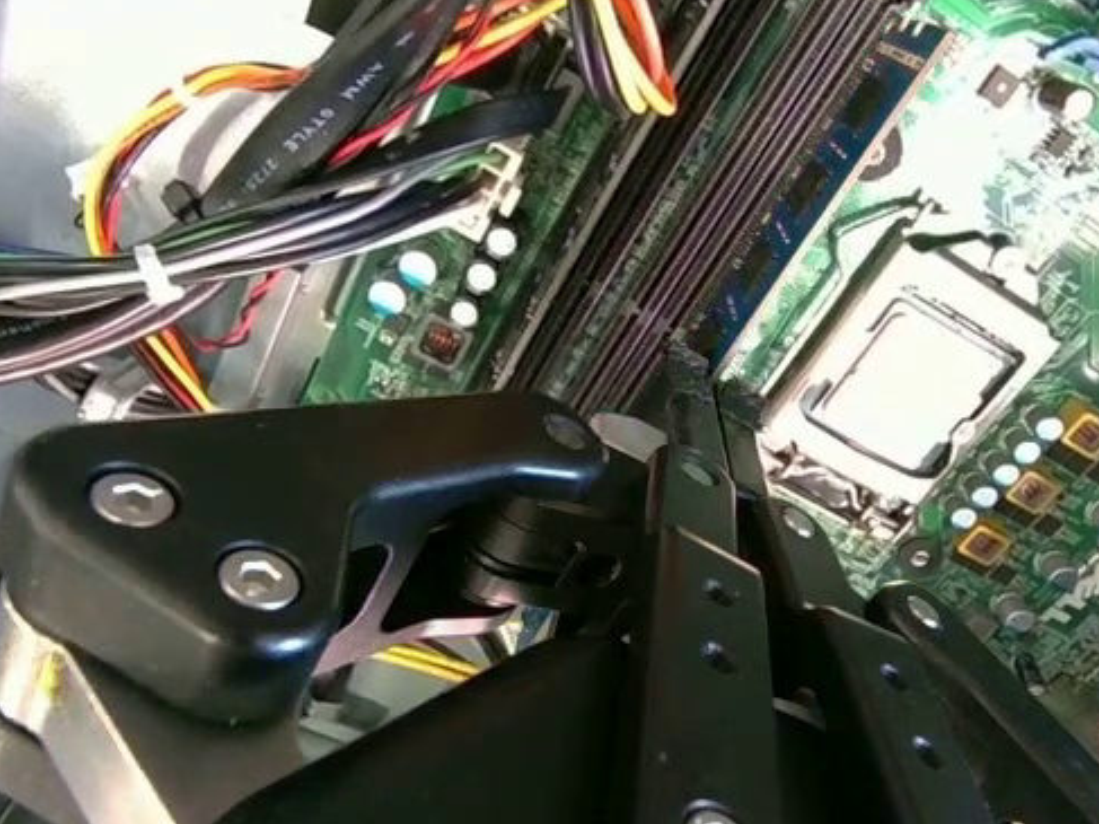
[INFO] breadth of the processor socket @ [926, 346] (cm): 6
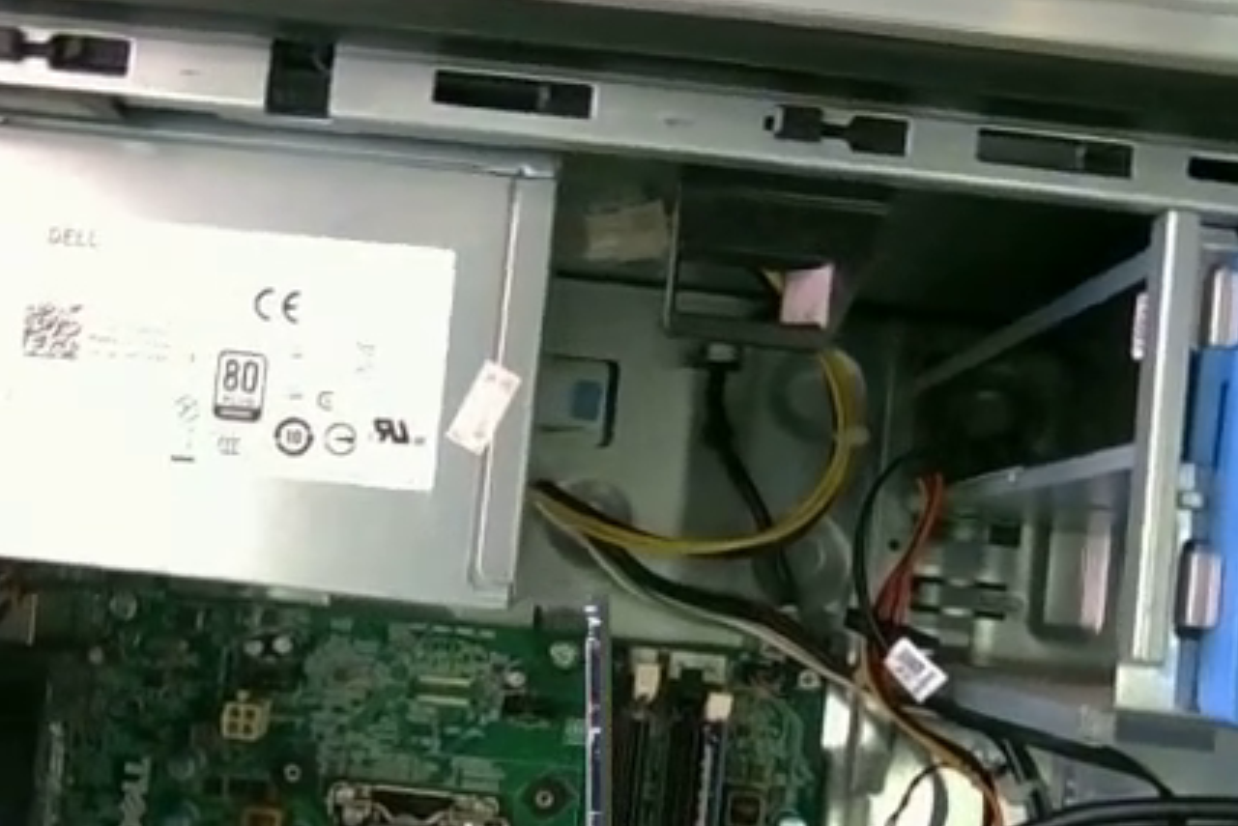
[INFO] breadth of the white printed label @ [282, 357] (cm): 4
